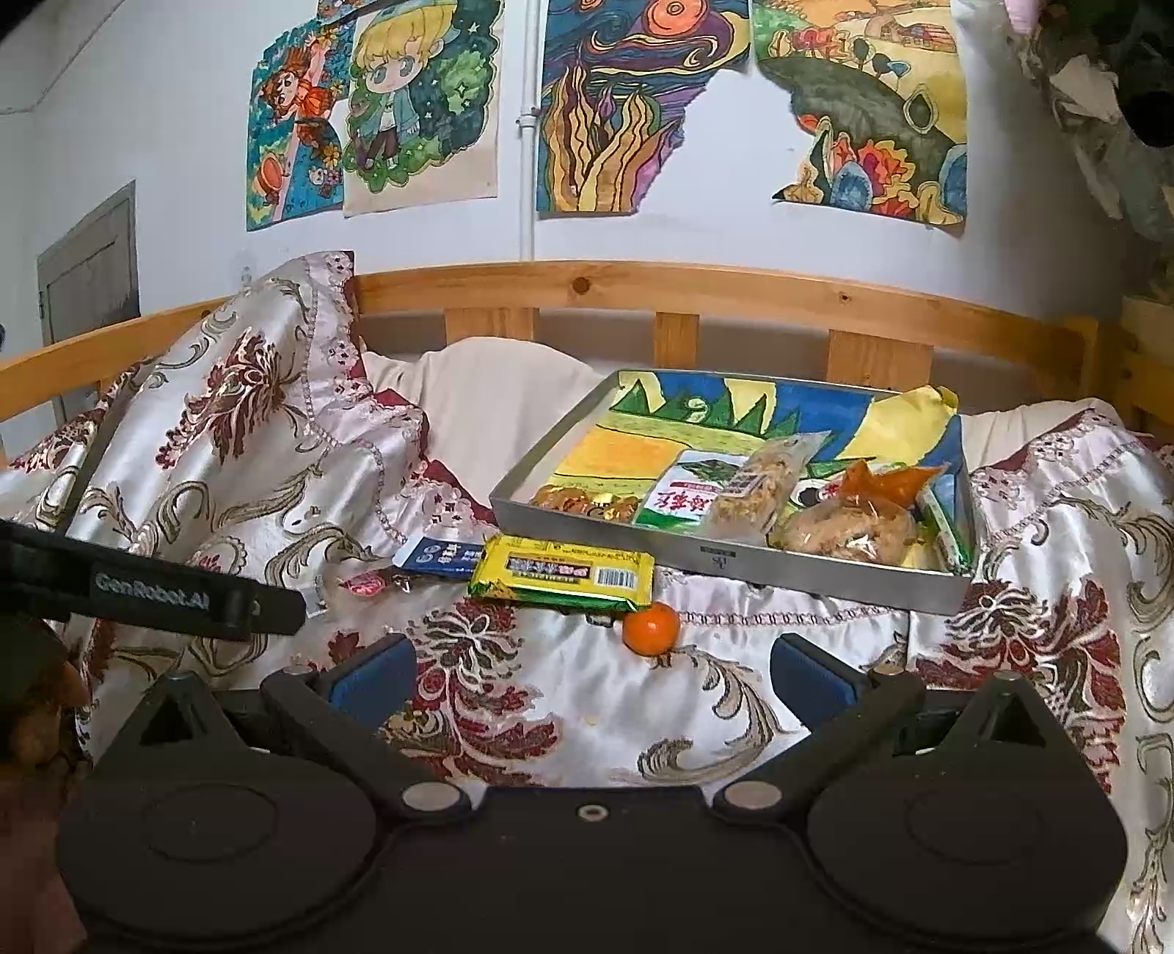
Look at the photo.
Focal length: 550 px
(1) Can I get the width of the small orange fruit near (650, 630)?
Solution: Approx. 34 millimetres
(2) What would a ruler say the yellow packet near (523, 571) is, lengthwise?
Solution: Approx. 107 millimetres
